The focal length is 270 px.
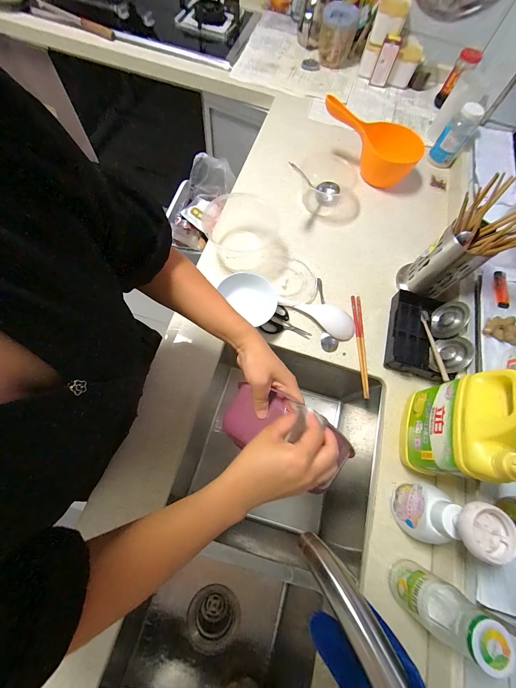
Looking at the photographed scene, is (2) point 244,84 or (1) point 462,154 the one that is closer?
(1) point 462,154

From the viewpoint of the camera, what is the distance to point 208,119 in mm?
1062

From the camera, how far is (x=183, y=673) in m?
0.526

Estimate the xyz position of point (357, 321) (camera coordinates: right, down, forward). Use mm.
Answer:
(228, -50, 618)

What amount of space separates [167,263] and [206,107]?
1.032 m

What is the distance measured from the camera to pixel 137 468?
0.465 m

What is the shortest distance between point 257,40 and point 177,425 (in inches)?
55.20

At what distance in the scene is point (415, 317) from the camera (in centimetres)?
62.1

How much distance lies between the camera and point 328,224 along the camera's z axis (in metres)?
0.725

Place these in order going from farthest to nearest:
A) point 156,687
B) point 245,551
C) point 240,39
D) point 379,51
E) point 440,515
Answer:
point 240,39 → point 379,51 → point 156,687 → point 245,551 → point 440,515

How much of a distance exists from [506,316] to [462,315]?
7.6cm

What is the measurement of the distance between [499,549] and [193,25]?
166.4cm

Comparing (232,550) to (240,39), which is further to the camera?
(240,39)

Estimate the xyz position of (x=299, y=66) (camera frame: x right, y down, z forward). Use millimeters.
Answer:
(147, -980, 967)

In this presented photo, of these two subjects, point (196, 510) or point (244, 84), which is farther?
point (244, 84)

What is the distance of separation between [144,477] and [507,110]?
126.9 centimetres

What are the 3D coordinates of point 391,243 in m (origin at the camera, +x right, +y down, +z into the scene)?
(0.348, -0.262, 0.707)

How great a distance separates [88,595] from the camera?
24.4 centimetres

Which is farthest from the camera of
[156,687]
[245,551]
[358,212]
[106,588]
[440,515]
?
[358,212]

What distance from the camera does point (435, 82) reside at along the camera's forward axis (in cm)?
100.5

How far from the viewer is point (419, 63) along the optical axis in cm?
93.6

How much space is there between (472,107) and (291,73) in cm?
59.0

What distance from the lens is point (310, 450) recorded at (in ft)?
0.924
